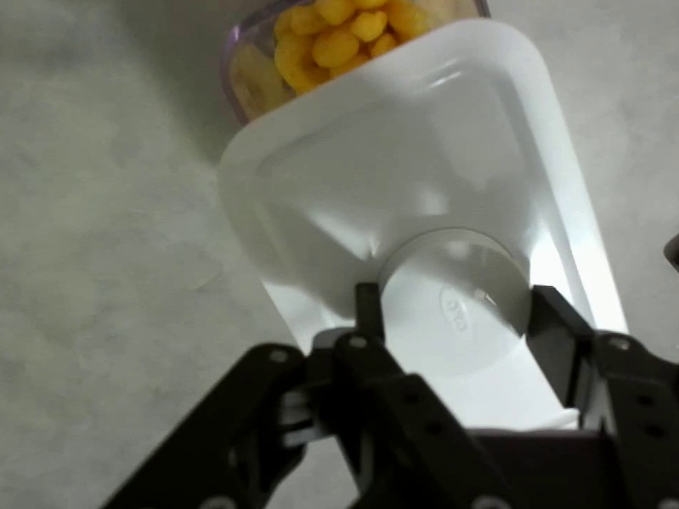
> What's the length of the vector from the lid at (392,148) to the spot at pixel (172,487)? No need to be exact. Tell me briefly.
Best guess: 11 centimeters.
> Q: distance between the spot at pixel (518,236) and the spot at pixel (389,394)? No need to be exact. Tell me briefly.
Somewhere around 9 centimeters.
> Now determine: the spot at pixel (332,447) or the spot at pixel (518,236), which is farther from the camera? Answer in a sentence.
It's the spot at pixel (332,447).
